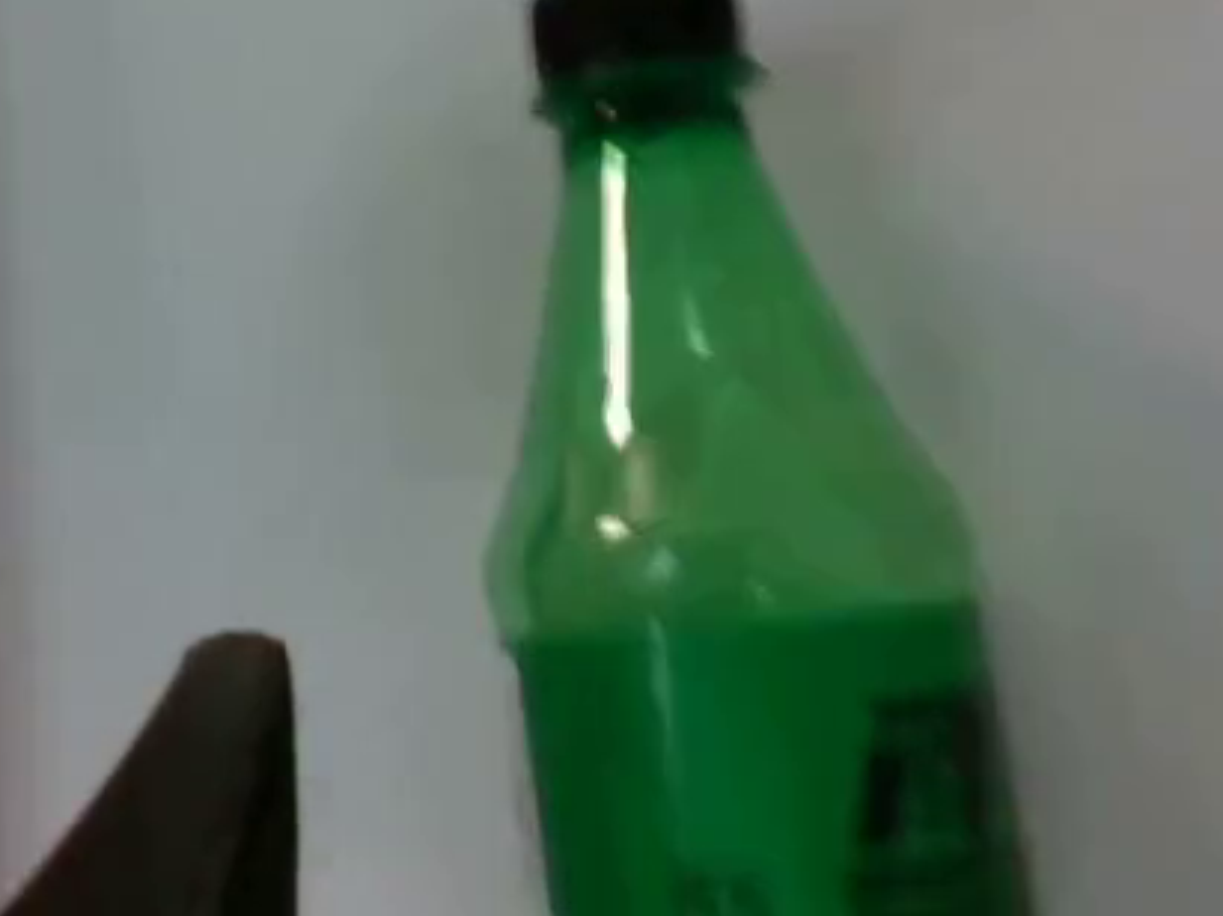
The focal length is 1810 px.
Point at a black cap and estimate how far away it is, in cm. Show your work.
Pixel: (629, 10)
Edge pixels: (534, 25), (732, 2)
Size in the image = sqrt((732 - 534)^2 + (25 - 2)^2) = 199 px
Actual size: about 2.6 cm
Depth = focal length * actual size / size in the image = 1810 * 2.6 / 199 = 23.6 cm
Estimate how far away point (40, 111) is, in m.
0.277
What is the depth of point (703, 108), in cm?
23.5
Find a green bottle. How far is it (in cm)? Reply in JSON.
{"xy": [733, 575], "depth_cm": 20.7}
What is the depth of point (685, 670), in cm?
20.4
